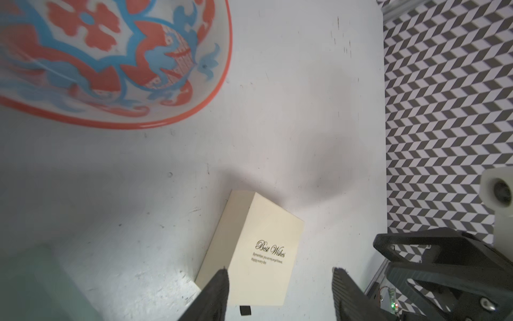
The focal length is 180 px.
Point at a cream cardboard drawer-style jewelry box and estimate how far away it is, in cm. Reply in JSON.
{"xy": [255, 241], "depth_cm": 15.1}
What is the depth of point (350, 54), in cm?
39.0
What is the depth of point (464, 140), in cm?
50.0
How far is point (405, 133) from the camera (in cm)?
58.2
